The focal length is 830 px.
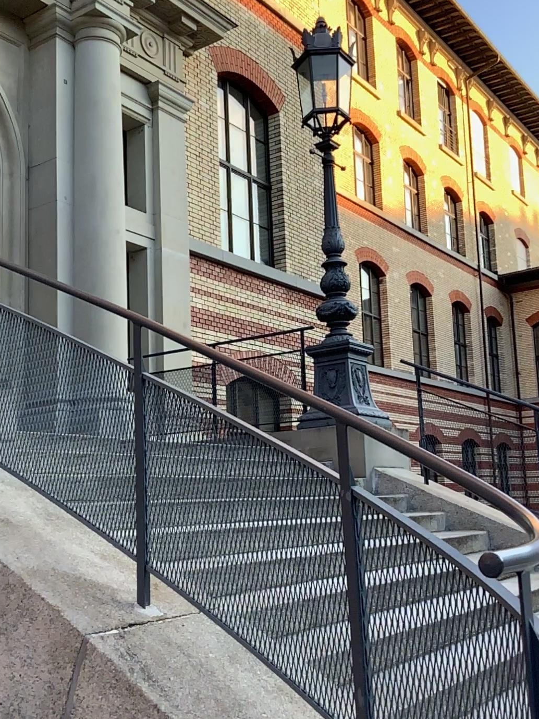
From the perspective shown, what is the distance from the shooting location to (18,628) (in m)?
2.72

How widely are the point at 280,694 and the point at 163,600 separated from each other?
0.59 meters

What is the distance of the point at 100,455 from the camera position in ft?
9.83

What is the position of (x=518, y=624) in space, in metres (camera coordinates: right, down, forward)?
(0.38, 0.41, 1.27)

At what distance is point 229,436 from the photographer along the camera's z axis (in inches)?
100

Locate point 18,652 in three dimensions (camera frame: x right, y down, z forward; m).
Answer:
(-0.82, 0.95, 2.70)

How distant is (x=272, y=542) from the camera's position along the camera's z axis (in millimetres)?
2370

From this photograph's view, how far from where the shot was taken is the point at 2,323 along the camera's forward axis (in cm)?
345

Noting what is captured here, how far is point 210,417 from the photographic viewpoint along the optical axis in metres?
2.63

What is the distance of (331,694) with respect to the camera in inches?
85.0

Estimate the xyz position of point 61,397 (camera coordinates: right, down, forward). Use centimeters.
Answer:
(-79, 15, 318)

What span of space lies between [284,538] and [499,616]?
794 mm

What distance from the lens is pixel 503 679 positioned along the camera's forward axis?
5.30 feet

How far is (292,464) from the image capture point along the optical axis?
234 cm
